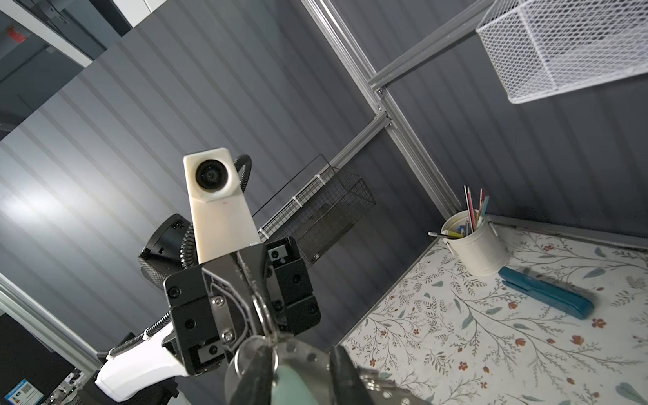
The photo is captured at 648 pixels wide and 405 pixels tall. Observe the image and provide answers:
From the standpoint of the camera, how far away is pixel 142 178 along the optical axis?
2.061 ft

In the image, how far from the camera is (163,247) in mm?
237

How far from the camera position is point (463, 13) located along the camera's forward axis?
47.6 centimetres

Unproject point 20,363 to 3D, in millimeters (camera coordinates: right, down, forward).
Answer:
(-772, 384, 592)

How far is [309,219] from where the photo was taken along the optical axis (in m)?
0.758

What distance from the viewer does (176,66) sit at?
633 mm

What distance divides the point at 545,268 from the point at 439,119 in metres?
0.382

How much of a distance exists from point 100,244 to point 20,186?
207 millimetres

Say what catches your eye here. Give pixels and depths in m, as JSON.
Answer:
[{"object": "teal oblong case", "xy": [544, 293], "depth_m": 0.503}]

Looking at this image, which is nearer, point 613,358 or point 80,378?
point 613,358

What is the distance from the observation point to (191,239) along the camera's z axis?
0.798 ft

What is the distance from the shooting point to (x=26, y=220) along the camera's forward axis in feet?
1.837

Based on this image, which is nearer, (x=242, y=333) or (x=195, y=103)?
(x=242, y=333)

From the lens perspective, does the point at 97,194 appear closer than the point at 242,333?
No

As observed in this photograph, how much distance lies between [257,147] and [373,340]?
22.59 inches

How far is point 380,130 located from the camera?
82.6 cm

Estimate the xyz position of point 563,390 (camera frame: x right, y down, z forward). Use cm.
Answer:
(34.8, 25.9, 41.6)

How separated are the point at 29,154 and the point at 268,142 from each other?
0.556 metres
